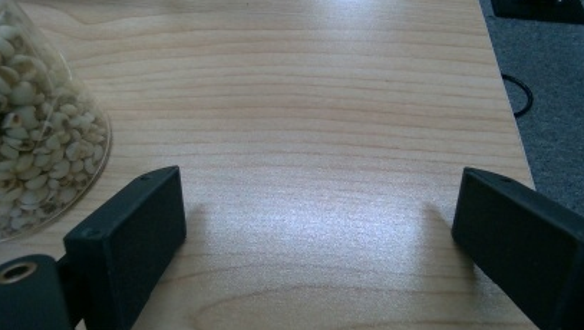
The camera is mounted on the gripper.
> The spot at (x=191, y=96) is how far from the camera? No need to be exact. Answer in a sentence.
From the viewpoint of this photo, the spot at (x=191, y=96) is 5 inches away.
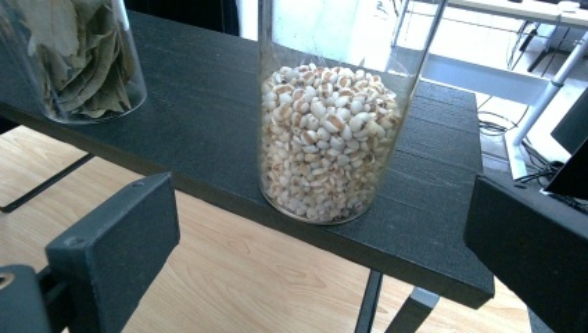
> The spot at (x=364, y=33) is how far from the camera? No need to be exact. Answer in a sentence.
From the viewpoint of this photo, the spot at (x=364, y=33) is 4 inches away.
